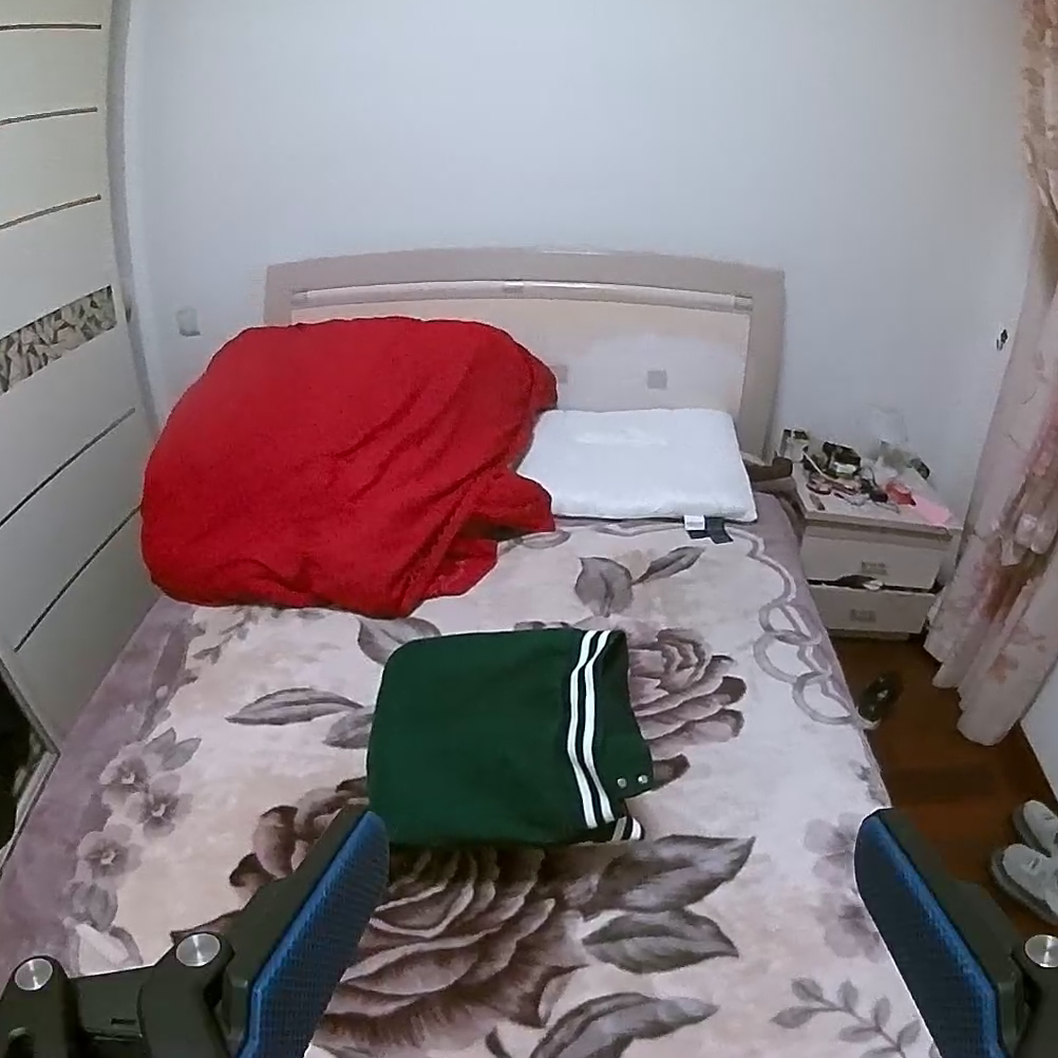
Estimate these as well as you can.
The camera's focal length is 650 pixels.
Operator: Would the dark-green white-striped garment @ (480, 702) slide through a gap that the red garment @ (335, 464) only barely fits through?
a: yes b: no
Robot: a
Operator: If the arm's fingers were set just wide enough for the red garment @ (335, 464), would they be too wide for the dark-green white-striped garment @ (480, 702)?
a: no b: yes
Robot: b
